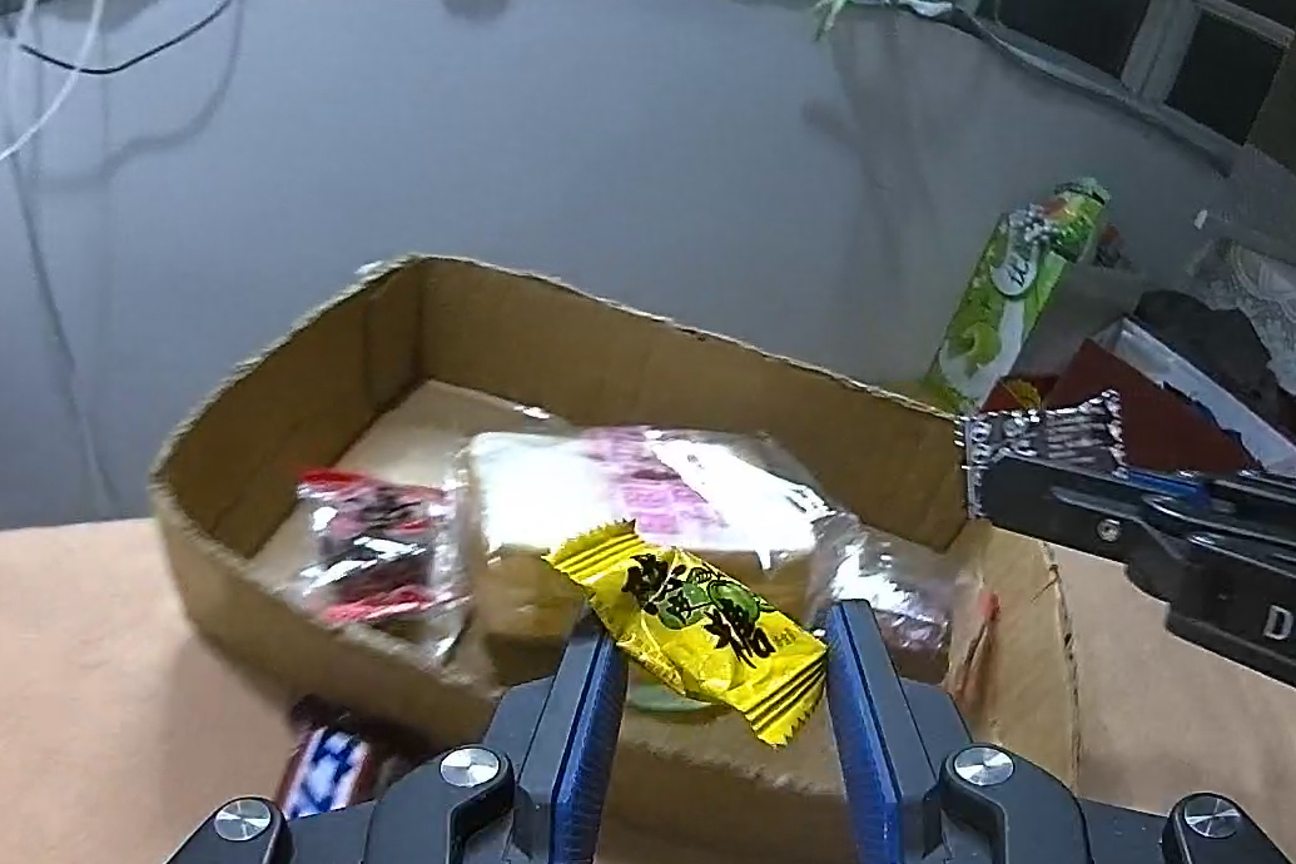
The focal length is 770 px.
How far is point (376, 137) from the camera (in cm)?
51.9
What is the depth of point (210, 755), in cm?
16.4
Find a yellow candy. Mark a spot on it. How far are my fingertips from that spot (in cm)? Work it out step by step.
Where the fingertips would meet: pixel (727, 623), depth ≈ 13.1 cm
Yellow candy: pixel (695, 627), depth ≈ 11.3 cm
Ahead = object depth - fingertip depth = 11.3 - 13.1 = -1.8 cm
Right of the fingertips ≈ -0.5 cm
Down from the fingertips ≈ -0.4 cm
Total distance = √(ahead² + right² + down²) = √((-1.8)² + (-0.5)² + (-0.4)²) = 1.9 cm
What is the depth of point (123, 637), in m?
0.178
